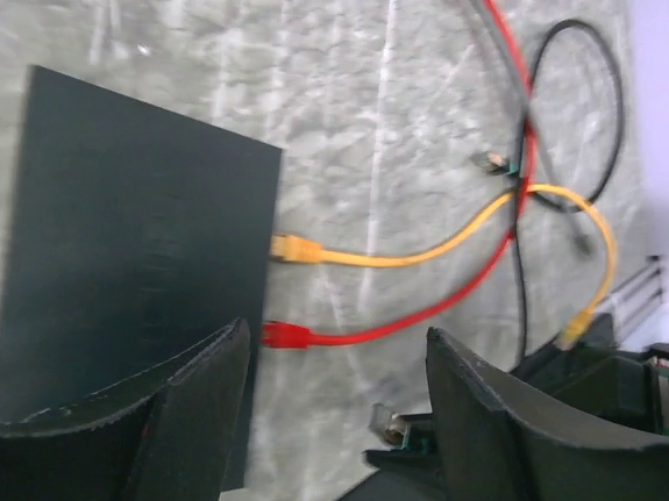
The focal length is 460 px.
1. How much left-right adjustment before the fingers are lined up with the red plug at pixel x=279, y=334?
3.1 centimeters to the left
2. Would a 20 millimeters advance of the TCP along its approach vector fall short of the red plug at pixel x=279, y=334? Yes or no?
yes
